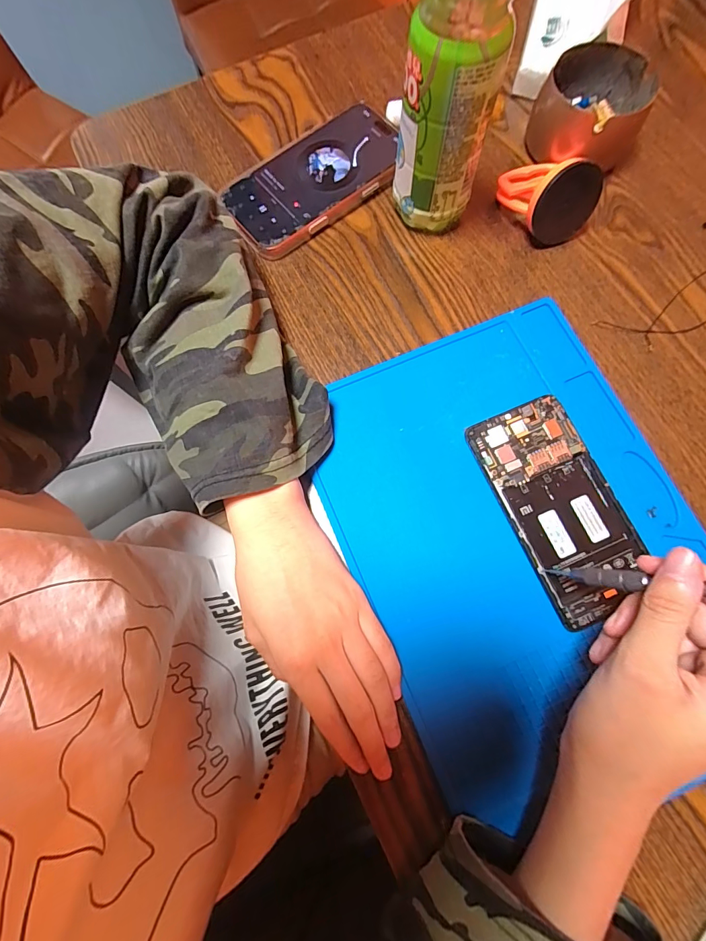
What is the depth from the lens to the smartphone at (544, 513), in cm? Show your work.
Edge pixels: (506, 411), (611, 612)
Physical size across the line of sight ≈ 15.5 cm
Apparent size = √((611 - 506)² + (612 - 411)²) = 227 px
Focal length ≈ 400 px
Distance from the camera = focal length × physical size / apparent size = 400 × 15.5 / 227 = 27.3 cm
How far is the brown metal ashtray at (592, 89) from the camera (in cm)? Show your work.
Edge pixels: (611, 42), (557, 163)
Physical size across the line of sight ≈ 11.0 cm
Apparent size = √((611 - 557)² + (163 - 42)²) = 133 px
Distance from the camera = focal length × physical size / apparent size = 400 × 11.0 / 133 = 33.1 cm
